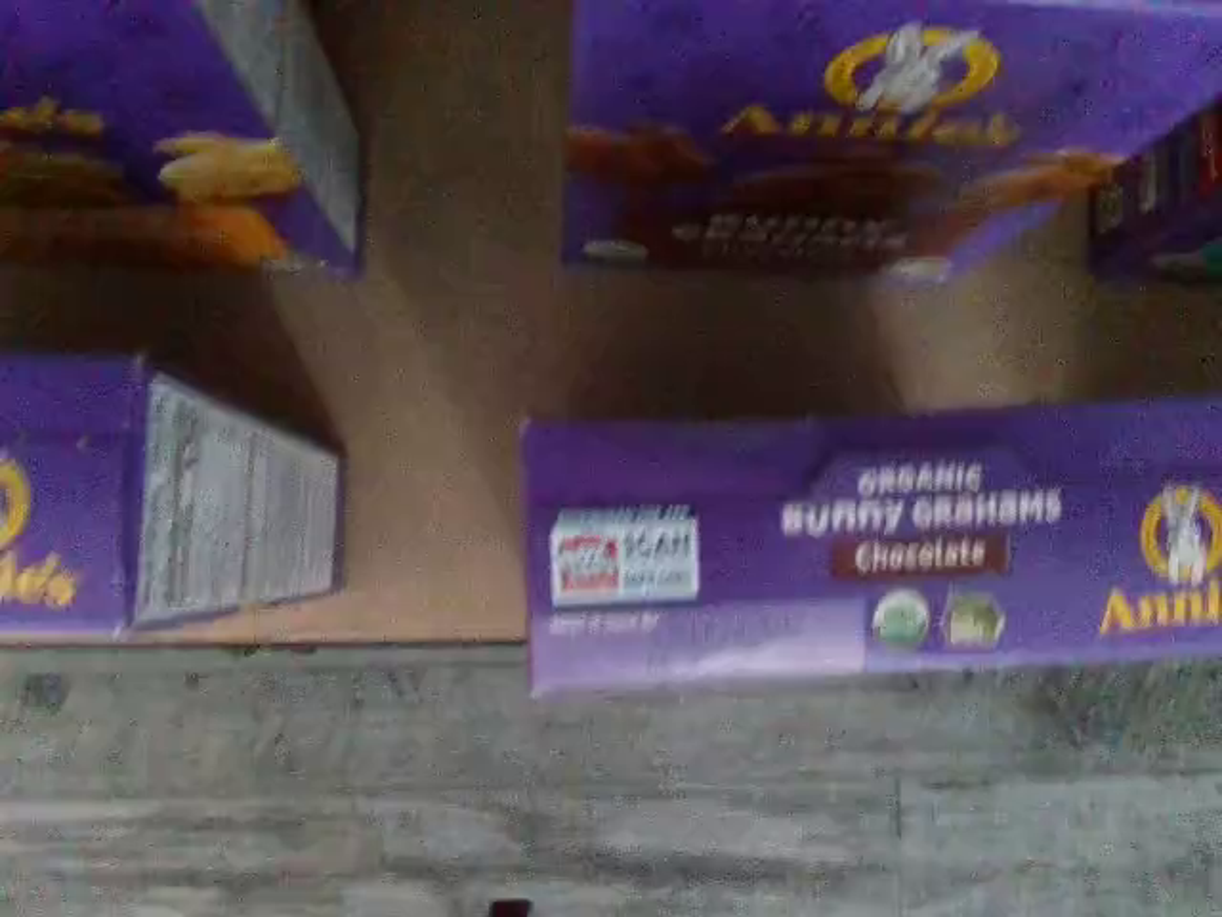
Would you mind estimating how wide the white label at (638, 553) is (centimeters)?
1.5 centimeters.
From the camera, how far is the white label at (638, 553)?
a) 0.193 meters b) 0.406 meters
a) 0.193 meters
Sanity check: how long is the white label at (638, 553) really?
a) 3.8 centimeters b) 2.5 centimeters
b) 2.5 centimeters
